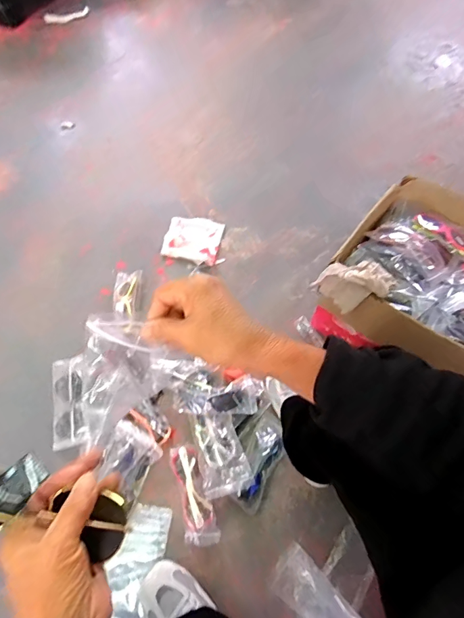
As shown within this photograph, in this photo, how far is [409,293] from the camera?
700 millimetres

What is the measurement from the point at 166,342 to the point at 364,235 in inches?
22.75

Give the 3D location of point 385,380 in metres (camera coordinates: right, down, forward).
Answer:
(0.120, 0.056, 0.301)

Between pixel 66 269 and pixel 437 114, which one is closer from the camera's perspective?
pixel 66 269

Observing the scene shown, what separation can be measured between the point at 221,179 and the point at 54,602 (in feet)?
3.578

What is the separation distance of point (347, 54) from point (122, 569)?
1764 mm

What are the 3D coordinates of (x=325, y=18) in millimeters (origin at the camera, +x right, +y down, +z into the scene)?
(355, -1109, 1469)

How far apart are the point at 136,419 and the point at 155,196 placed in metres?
0.659

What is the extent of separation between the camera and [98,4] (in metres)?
1.694

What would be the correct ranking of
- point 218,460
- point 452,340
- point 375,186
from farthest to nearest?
point 375,186, point 218,460, point 452,340

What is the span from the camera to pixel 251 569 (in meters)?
0.683

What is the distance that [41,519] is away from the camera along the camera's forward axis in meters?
0.274

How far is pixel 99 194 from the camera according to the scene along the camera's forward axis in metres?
1.144

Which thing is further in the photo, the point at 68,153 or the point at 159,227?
the point at 68,153

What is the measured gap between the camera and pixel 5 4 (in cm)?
148.7

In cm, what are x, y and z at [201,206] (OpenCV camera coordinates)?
(-8.9, -29.5, 110.7)

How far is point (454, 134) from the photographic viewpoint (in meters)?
1.364

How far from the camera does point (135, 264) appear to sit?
99.4 cm

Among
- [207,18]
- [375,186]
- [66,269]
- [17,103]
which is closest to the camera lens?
[66,269]

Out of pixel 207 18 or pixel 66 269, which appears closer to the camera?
pixel 66 269

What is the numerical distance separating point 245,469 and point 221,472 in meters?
0.045

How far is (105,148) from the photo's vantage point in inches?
48.07

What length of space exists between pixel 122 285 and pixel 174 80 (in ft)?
3.186
